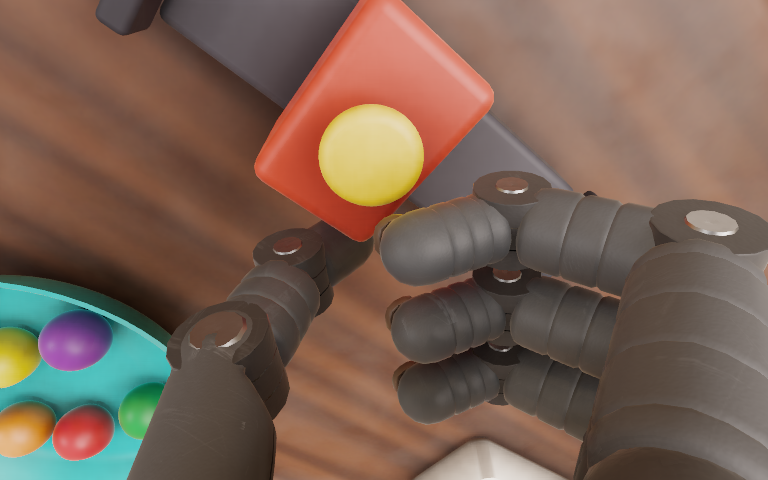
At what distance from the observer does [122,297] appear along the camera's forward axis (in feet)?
0.65

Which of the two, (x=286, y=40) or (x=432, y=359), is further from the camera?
(x=286, y=40)

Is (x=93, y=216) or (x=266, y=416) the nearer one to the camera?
(x=266, y=416)

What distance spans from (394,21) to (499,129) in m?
0.06

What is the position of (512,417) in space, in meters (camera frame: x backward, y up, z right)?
(-0.259, -0.107, 0.077)

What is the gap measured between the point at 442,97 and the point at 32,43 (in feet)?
0.45

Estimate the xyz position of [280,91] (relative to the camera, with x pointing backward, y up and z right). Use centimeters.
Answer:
(-13.0, 4.5, -3.1)

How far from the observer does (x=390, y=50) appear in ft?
0.29

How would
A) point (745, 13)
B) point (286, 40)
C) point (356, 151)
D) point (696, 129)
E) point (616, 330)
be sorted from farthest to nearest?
point (696, 129) → point (745, 13) → point (286, 40) → point (356, 151) → point (616, 330)

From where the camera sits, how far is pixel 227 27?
0.393ft

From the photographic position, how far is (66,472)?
0.774 feet

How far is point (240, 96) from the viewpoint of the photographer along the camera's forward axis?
0.15m

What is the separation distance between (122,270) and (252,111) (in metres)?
0.10

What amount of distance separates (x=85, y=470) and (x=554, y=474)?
0.932ft

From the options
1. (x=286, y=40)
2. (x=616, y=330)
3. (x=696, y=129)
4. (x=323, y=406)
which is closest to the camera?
(x=616, y=330)

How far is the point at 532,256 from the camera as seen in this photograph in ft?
0.28

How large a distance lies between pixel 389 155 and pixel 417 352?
0.04 meters

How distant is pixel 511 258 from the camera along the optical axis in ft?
0.29

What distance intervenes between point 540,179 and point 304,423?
21.8 cm

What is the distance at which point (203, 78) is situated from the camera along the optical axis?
0.484ft

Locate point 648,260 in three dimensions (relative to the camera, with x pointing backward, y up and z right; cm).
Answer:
(-6.8, -0.3, 4.2)

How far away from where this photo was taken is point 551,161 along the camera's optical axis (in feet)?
0.56

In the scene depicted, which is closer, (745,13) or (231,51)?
(231,51)
